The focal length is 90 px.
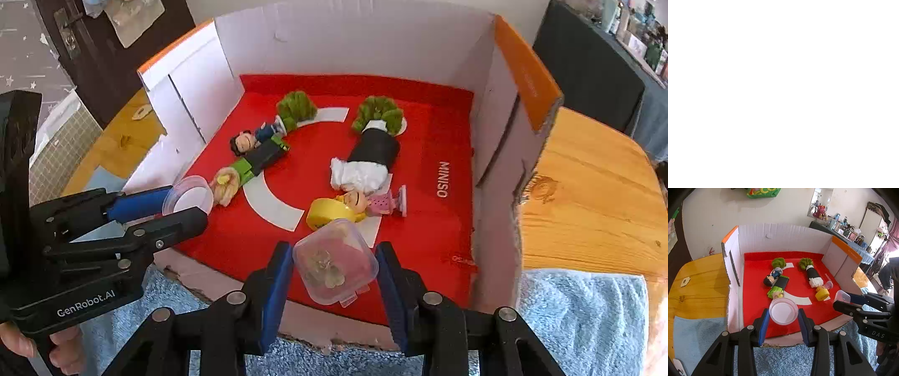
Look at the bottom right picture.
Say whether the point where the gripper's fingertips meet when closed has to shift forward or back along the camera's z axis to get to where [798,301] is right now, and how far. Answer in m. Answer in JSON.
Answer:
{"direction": "forward", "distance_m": 0.043}

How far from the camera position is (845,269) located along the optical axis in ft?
0.662

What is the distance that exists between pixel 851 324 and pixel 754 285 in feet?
0.816

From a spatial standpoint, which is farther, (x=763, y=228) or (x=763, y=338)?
(x=763, y=228)

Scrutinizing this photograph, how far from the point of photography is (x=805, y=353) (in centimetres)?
11.6

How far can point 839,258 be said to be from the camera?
0.216m

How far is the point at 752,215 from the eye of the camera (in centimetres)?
72.1

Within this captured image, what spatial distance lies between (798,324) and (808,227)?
4.329 ft

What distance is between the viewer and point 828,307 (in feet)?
0.564

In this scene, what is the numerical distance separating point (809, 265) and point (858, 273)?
13.36 inches

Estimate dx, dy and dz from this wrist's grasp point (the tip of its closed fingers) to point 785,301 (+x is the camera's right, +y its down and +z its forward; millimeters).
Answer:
(2, -14, 1)

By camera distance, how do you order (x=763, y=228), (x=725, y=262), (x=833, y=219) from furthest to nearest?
(x=833, y=219) → (x=763, y=228) → (x=725, y=262)

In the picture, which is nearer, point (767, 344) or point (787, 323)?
point (767, 344)

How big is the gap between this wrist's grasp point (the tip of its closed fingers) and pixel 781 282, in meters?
0.071

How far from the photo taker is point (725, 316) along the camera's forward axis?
5.28 inches

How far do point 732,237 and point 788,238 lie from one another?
0.475 ft

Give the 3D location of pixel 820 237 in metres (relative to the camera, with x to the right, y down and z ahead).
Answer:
(0.109, -0.152, 0.217)

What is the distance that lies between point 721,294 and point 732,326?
0.103 metres

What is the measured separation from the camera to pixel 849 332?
14.3 centimetres

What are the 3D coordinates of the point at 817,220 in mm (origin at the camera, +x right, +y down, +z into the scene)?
(467, -937, 905)

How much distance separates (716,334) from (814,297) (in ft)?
0.688

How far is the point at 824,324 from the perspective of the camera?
0.465 ft

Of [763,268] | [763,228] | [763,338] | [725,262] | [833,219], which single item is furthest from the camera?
[833,219]

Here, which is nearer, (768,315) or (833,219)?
(768,315)

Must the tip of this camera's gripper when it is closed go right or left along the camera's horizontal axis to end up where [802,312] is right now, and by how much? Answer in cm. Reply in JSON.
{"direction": "right", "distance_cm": 2.3}

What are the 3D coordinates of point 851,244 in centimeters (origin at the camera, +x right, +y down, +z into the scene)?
(72.6, -47.0, 64.8)

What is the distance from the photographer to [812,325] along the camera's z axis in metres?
0.081
